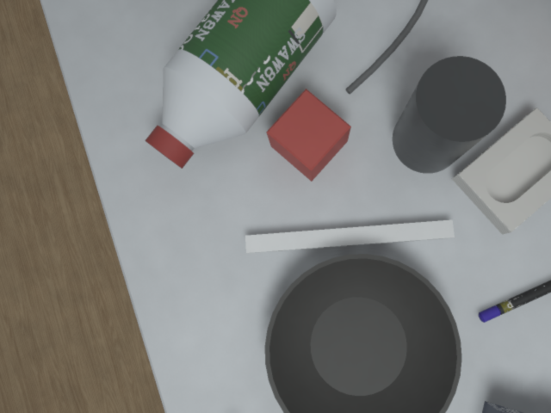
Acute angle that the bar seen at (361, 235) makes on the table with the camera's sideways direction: 4 deg
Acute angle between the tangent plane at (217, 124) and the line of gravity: 29 deg
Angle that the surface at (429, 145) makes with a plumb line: 0 deg
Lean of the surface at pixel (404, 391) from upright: 50 deg
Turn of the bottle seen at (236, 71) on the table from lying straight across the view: 53 deg
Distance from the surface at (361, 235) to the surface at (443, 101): 11 centimetres
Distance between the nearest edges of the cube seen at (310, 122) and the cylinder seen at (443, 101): 3 centimetres
